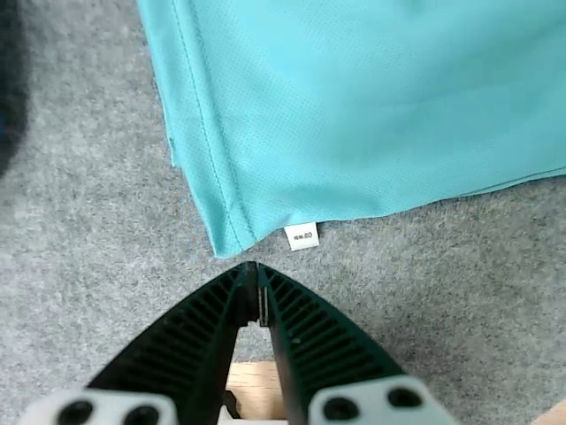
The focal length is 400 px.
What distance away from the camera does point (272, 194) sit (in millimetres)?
179

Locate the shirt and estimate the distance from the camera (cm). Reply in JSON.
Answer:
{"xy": [371, 106], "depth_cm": 17.1}

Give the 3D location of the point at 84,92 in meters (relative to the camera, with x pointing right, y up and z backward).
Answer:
(-0.081, 0.050, -0.173)

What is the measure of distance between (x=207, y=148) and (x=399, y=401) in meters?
0.13

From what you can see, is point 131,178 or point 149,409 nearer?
point 149,409

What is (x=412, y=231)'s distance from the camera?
0.633 feet

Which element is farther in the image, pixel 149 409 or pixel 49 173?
pixel 49 173

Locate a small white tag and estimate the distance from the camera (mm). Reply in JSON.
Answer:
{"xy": [302, 236], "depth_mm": 193}

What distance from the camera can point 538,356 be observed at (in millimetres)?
215

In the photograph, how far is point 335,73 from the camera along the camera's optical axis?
0.536 ft

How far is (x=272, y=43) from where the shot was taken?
160 millimetres

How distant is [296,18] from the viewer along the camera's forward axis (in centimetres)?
15.7

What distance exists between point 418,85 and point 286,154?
0.06m

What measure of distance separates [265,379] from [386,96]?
161 mm

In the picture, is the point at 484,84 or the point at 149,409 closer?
the point at 149,409

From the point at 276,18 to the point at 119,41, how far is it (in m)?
0.07

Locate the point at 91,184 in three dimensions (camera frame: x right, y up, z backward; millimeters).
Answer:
(-84, 11, -186)

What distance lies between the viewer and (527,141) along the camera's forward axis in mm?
177

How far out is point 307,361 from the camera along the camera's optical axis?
3.45 inches
